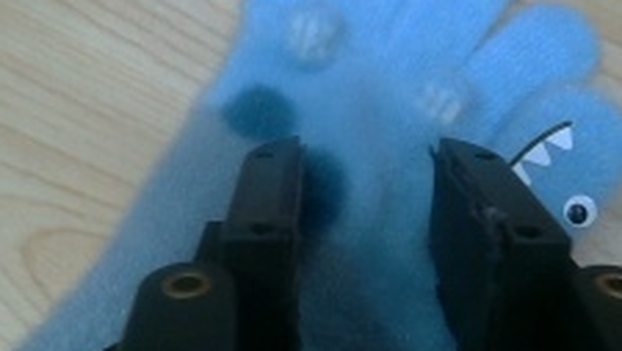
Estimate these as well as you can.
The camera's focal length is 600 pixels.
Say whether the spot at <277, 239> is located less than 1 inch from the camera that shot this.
no
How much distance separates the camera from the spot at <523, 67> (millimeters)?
Depth: 107 millimeters.
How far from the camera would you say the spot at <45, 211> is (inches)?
4.7 inches, roughly.
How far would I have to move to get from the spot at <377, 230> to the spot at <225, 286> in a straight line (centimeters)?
Close to 3.4 centimeters.
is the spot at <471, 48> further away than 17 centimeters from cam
no
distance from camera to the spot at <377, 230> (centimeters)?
Roughly 9.6 centimeters.
